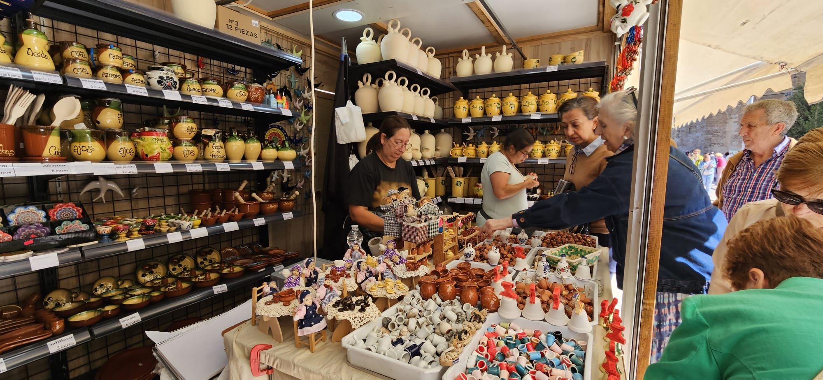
Along the camera's viewing axis, the woman in navy jacket at 614,203 is 1.68 m out.
Edge to edge, the woman in black t-shirt at 381,175 spans 0.40 m.
In the depth comparison of the elderly man in plaid shirt and the woman in black t-shirt at 381,175, the closer one is the elderly man in plaid shirt.
